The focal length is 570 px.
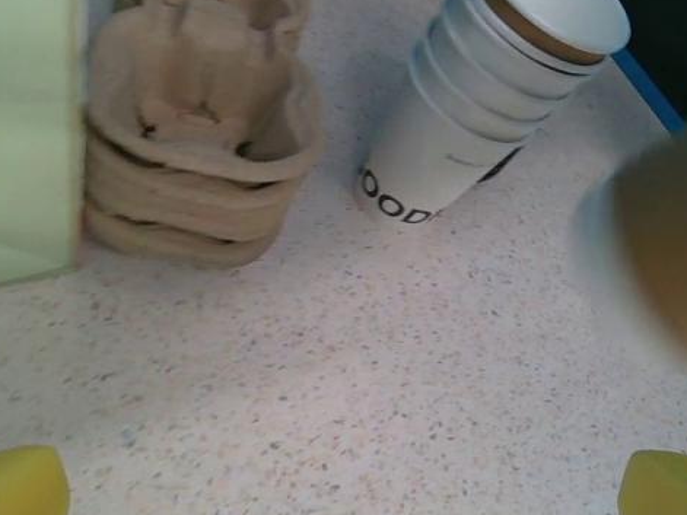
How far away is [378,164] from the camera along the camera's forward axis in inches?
14.60

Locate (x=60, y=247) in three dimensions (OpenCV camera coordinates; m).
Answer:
(-0.137, -0.005, 0.272)

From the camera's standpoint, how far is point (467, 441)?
1.112 feet

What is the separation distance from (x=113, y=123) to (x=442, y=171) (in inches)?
7.56

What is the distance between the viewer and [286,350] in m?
0.323

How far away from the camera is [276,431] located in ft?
0.972

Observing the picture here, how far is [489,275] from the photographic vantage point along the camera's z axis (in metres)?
0.421

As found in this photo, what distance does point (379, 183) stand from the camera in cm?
37.6

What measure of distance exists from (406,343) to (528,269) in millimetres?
140

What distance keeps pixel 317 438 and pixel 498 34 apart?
22.3 centimetres

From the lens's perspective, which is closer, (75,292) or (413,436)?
(75,292)

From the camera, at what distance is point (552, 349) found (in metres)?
0.406

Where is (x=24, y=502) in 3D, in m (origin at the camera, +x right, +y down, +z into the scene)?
(-0.047, 0.036, 0.081)

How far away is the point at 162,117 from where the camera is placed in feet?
0.954

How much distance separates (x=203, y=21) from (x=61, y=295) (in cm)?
15.7

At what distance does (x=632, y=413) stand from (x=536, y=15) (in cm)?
29.1

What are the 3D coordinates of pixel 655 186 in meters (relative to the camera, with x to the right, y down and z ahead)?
(0.081, -0.018, 0.148)

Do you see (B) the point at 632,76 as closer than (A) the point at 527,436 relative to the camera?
No

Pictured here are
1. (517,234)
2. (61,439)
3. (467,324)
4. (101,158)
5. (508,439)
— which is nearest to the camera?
(101,158)

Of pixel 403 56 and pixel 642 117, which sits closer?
pixel 403 56

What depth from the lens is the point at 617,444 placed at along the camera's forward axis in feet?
1.260

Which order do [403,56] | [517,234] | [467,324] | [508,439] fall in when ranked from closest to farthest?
[508,439] < [467,324] < [517,234] < [403,56]
